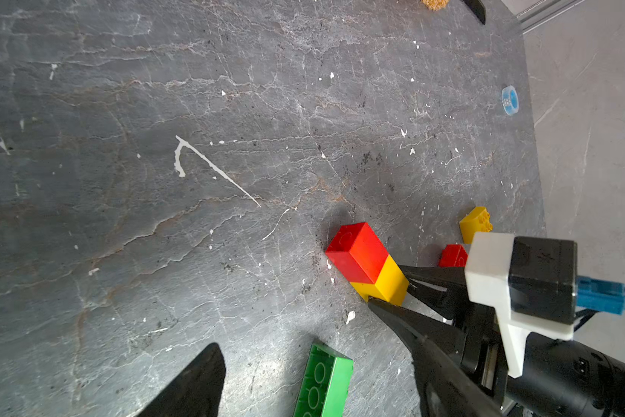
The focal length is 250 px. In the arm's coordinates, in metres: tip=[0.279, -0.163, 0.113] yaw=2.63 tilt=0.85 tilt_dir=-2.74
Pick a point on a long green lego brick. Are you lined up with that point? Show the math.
Long green lego brick: pixel (329, 368)
Spot straight below the gripper: (238, 314)
Offset right in the picture ~ 0.061 m
Offset up in the picture ~ -0.038 m
Picture right, in the arm's axes = (cos(yaw), sin(yaw)) = (cos(2.63), sin(2.63)) = (-0.872, 0.490)
Picture up, in the arm's axes = (-sin(yaw), cos(yaw)) = (-0.490, -0.872)
Move = offset right * picture right + offset up * picture up = 0.061 * (-0.872, 0.490) + (-0.038) * (-0.490, -0.872) = (-0.035, 0.063) m
Target = tip + move = (0.279, -0.163) + (-0.035, 0.063) = (0.244, -0.100) m
Length of the move = sqrt((-0.035)**2 + 0.063**2) = 0.072 m
Lined up (within 0.02 m)? 0.072 >= 0.02, so no
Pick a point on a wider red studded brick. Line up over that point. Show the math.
Wider red studded brick: pixel (357, 253)
Spot straight below the gripper: (238, 314)
Offset right in the picture ~ 0.083 m
Offset up in the picture ~ 0.040 m
Picture right, in the arm's axes = (cos(yaw), sin(yaw)) = (cos(2.63), sin(2.63)) = (-0.872, 0.490)
Picture up, in the arm's axes = (-sin(yaw), cos(yaw)) = (-0.490, -0.872)
Move = offset right * picture right + offset up * picture up = 0.083 * (-0.872, 0.490) + 0.040 * (-0.490, -0.872) = (-0.092, 0.006) m
Target = tip + move = (0.279, -0.163) + (-0.092, 0.006) = (0.187, -0.157) m
Length of the move = sqrt((-0.092)**2 + 0.006**2) = 0.092 m
Lined up already (within 0.02 m)? 0.092 >= 0.02, so no
